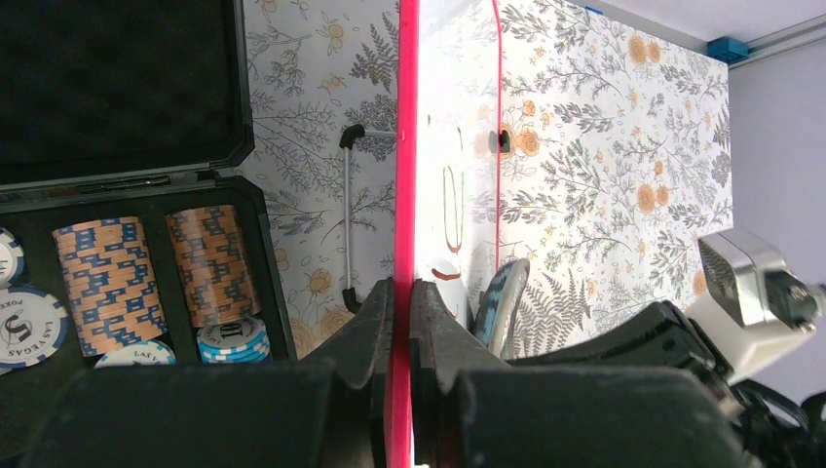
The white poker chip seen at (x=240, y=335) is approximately 2cm in width.
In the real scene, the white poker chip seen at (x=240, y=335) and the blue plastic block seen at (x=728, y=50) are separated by 84cm, point to point.
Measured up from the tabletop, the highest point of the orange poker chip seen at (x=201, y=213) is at 7cm.
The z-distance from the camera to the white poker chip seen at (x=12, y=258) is 21cm.
